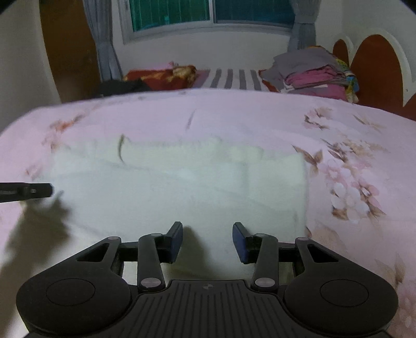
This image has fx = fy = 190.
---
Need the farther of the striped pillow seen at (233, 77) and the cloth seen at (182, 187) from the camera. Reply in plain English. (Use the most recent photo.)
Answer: The farther one is the striped pillow.
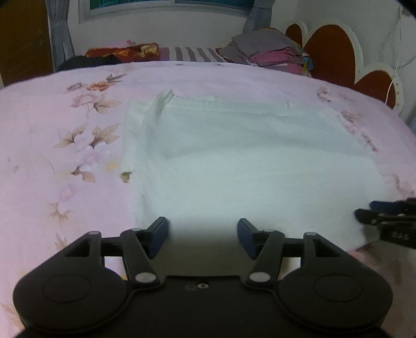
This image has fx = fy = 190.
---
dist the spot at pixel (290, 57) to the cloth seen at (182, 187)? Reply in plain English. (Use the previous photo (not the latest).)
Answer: Approximately 1.510 m.
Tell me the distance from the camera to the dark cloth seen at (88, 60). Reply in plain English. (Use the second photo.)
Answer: Looks like 0.806 m.
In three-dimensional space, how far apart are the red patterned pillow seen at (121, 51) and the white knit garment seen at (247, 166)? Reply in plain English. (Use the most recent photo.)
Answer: Approximately 1.401 m.
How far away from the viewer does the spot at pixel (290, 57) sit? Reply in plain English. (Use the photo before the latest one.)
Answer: 1.177 m.
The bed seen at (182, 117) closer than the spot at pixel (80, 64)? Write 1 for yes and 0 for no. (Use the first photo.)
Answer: 1
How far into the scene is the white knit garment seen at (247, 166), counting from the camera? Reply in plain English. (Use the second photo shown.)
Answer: Approximately 0.220 m.
